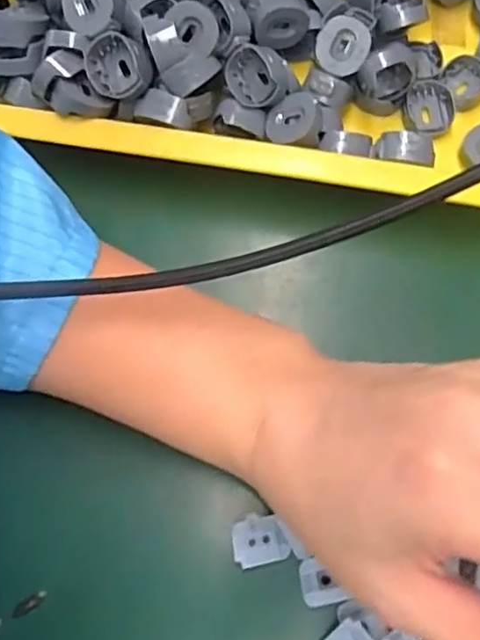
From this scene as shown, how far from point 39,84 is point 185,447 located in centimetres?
17.2

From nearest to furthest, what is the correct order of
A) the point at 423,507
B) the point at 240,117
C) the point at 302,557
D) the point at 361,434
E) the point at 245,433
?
the point at 423,507 → the point at 361,434 → the point at 245,433 → the point at 302,557 → the point at 240,117

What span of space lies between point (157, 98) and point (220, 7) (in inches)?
2.07

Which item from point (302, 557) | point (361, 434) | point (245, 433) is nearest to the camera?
point (361, 434)

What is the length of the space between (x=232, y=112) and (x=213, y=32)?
38 millimetres

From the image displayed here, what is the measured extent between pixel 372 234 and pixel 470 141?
0.07 metres

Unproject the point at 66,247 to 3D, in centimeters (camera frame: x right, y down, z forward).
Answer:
(-6.2, -2.8, 23.2)

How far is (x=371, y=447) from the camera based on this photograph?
0.585ft

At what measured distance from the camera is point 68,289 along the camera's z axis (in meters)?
0.21

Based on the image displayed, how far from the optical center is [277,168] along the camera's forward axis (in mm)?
271

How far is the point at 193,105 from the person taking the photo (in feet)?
0.91

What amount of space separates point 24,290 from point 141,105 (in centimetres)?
11.5

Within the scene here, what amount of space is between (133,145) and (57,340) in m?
0.10

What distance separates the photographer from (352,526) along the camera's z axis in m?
0.18

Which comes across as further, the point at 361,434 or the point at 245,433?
the point at 245,433

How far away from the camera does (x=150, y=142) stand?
276 millimetres

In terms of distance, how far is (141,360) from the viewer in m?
0.22

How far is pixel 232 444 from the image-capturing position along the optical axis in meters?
0.22

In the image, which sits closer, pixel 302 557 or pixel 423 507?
pixel 423 507

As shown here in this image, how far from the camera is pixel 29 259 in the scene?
8.91 inches

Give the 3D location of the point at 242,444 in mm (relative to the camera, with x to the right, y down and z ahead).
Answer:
(2, 39, 216)

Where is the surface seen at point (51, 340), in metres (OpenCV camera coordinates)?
(-0.063, 0.005, 0.225)
